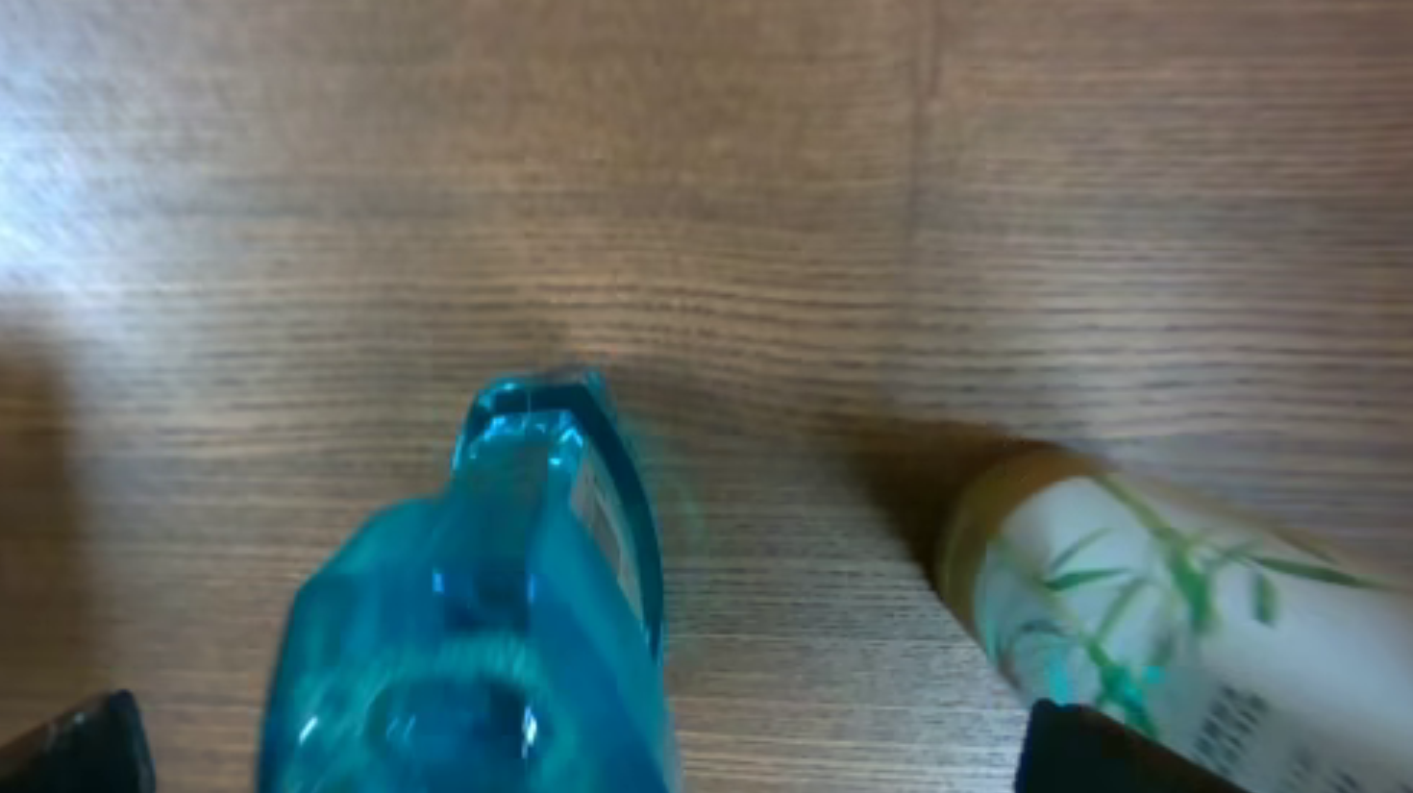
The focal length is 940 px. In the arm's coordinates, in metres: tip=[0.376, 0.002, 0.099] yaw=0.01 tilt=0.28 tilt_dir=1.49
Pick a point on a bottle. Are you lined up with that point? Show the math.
Bottle: at (1319, 673)
Spot straight below the gripper: (597, 479)
Offset right in the picture ≈ 0.084 m
Offset up in the picture ≈ 0.001 m
Picture right, in the arm's axes = (cos(yaw), sin(yaw)) = (cos(0.01), sin(0.01)) = (1.000, 0.010)
Picture up, in the arm's axes = (-sin(yaw), cos(yaw)) = (-0.010, 1.000)
Move = offset right × picture right + offset up × picture up = 0.084 × (1.000, 0.010) + 0.001 × (-0.010, 1.000) = (0.084, 0.002) m
New position = tip + move = (0.376, 0.002) + (0.084, 0.002) = (0.460, 0.004) m
Distance to move = √(0.084² + 0.002²) = 0.084 m
Lined up (within 0.02 m)? 0.084 ≥ 0.02, so no
